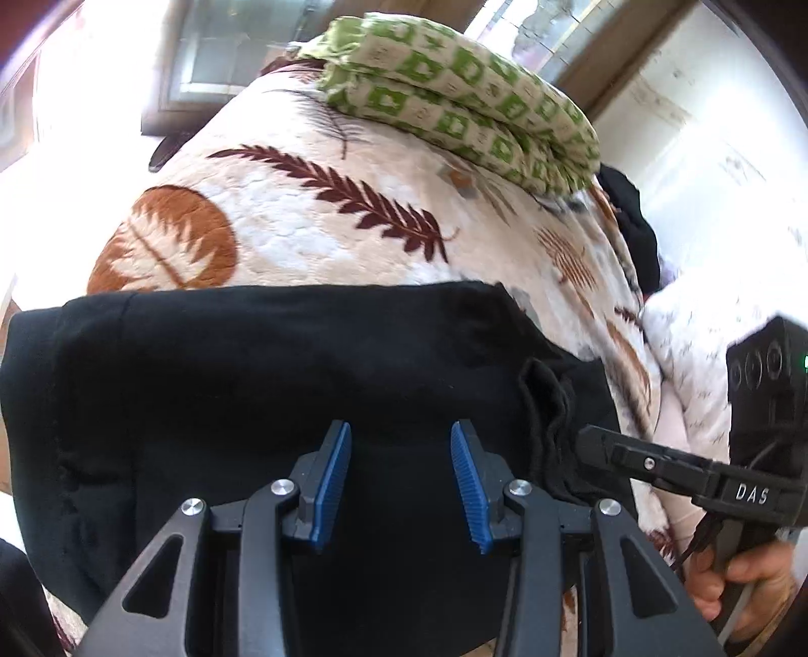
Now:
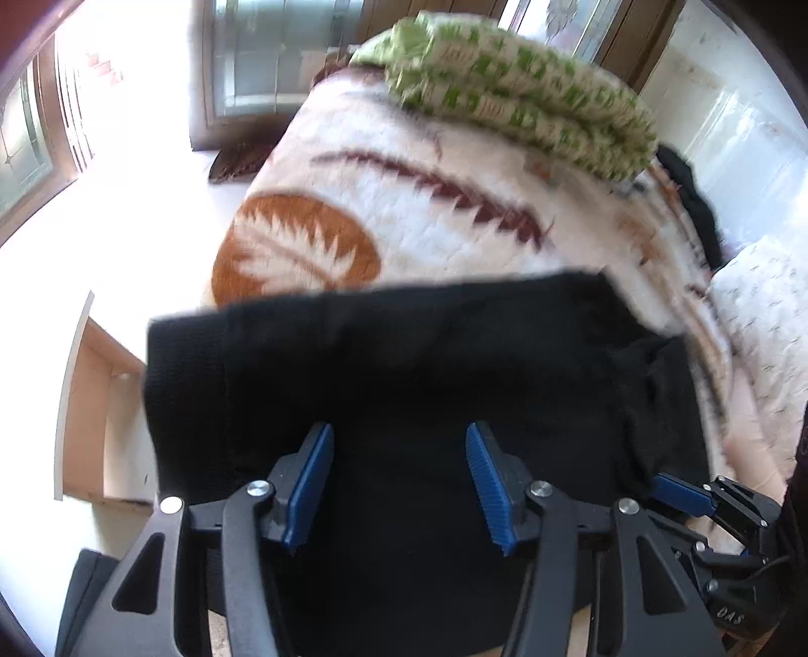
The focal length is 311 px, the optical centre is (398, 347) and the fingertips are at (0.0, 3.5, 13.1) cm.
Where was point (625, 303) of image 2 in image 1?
[530, 323]
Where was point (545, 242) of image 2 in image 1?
[439, 253]
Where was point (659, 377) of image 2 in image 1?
[564, 401]
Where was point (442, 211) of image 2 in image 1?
[322, 214]
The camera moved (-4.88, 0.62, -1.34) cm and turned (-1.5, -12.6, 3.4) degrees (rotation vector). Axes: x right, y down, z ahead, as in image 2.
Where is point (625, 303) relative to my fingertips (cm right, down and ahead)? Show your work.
Match in image 1: (530, 323)
Lens distortion: too large to triangulate
Depth ~ 19.6 cm
Right of the camera ~ 18.0 cm
Down from the camera ~ -3.5 cm
Offset = (right, down, depth) - fingertips = (18.0, -3.5, 19.6) - (0.0, 3.5, 13.1) = (18.0, -7.0, 6.5) cm
Between the fingers? no
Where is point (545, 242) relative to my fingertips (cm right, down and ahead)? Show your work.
Match in image 1: (439, 253)
Lens distortion: too large to triangulate
Depth ~ 23.9 cm
Right of the camera ~ 12.8 cm
Down from the camera ~ -9.2 cm
Offset = (right, down, depth) - fingertips = (12.8, -9.2, 23.9) - (0.0, 3.5, 13.1) = (12.8, -12.7, 10.8) cm
Between the fingers? no
